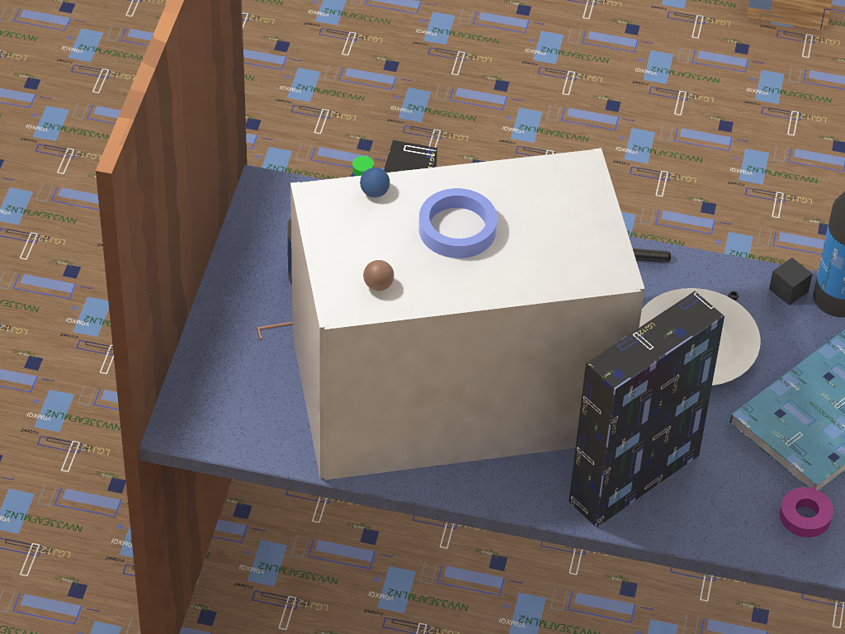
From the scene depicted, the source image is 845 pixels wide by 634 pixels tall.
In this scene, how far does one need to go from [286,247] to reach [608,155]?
1.15m

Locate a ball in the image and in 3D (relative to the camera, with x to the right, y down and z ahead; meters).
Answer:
[375,182], at (-0.062, -0.176, 3.415)

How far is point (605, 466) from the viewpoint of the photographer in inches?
133.78

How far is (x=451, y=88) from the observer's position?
16.096ft

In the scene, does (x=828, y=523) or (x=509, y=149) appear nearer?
(x=828, y=523)

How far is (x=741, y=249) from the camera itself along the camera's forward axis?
4665 mm

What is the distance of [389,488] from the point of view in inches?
139.19

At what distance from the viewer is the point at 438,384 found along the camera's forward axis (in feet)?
11.24

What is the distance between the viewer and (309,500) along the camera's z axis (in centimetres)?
427.9

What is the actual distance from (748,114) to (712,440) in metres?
1.41

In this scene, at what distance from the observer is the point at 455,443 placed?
11.587 feet

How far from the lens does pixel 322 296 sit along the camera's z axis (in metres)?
3.33

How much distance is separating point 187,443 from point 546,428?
494 mm

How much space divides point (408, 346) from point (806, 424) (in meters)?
0.61

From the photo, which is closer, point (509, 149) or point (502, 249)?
point (502, 249)

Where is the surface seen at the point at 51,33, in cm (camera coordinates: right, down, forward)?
(-71.0, -54.2, 497.1)

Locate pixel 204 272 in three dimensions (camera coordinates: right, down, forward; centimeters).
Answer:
(-31.7, -6.5, 377.2)

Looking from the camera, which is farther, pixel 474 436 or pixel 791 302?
pixel 791 302
